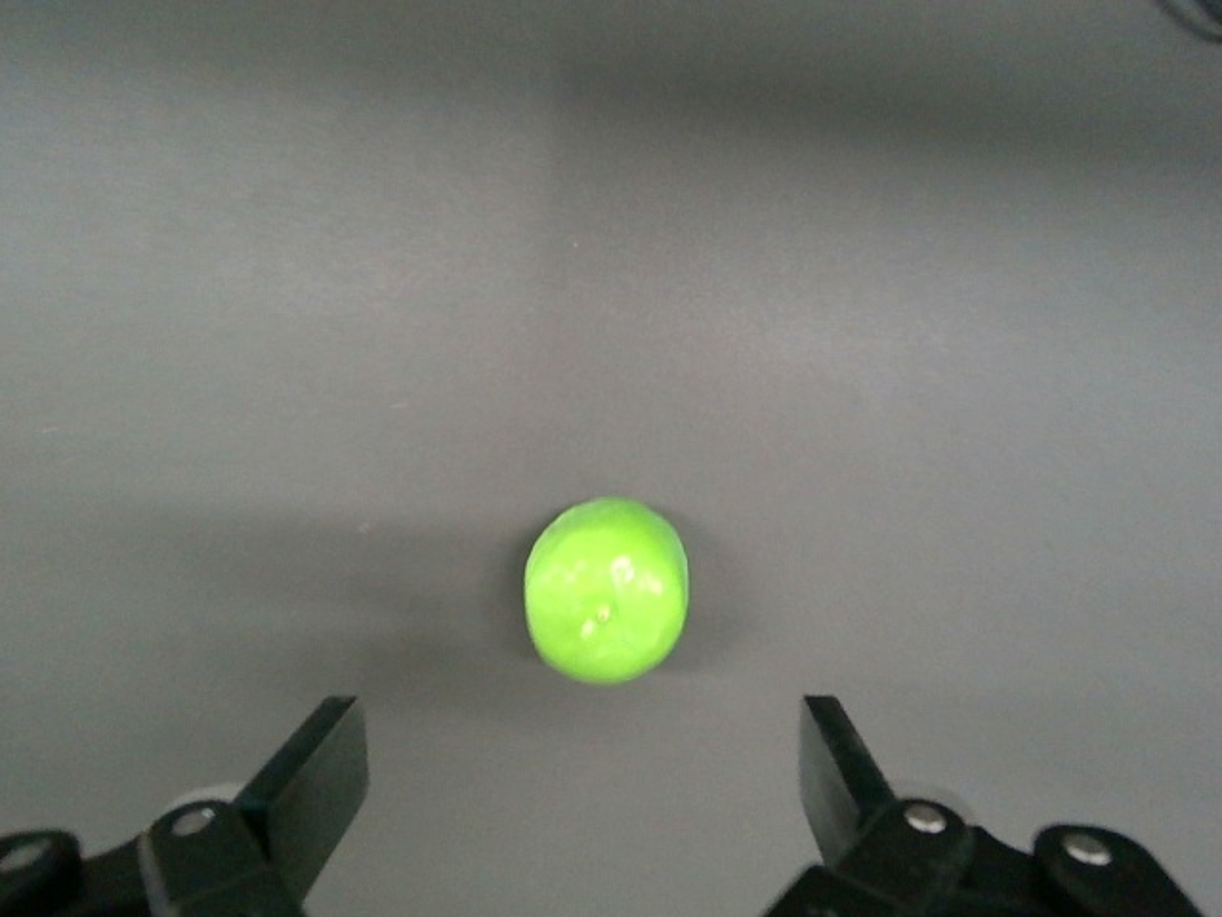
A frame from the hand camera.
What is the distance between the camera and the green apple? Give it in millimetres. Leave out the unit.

300

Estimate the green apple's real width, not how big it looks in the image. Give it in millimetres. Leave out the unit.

69

